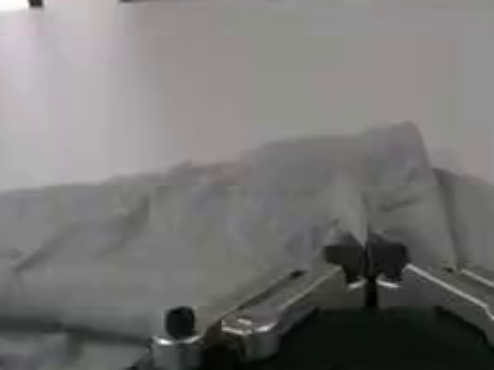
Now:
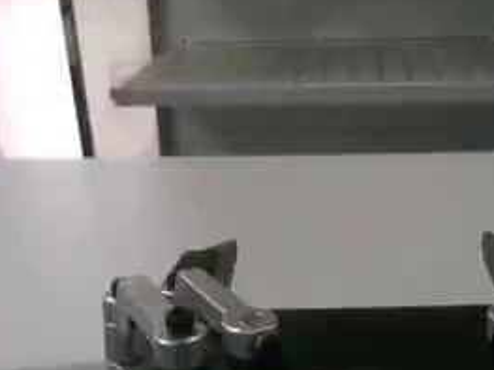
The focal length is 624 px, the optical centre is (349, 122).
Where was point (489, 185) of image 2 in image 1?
[486, 13]
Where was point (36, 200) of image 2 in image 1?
out of view
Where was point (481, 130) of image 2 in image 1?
out of view
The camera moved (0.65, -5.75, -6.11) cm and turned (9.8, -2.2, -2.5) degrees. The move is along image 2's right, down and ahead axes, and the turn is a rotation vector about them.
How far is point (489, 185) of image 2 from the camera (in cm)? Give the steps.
Match in image 1: (486, 13)
Lens distortion: small
Corrected for the turn = (486, 13) rotated by (-9.8, 2.2, 2.5) degrees = (512, 127)
Parallax in y = 127 - 185 = -58 px
Pixels from centre = 127 - 122 = 5 px
Depth = (focal length * move down - pixels from centre * move ahead) / parallax = (624 * (-5.75) - 5 * (-6.11)) / (-58) = (-3588 - (-30.55)) / (-58) = -3557.45 / (-58) = 61.3 cm
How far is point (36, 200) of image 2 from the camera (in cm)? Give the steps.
Match in image 1: out of view, so can't triangulate
Depth ~ 59.1 cm
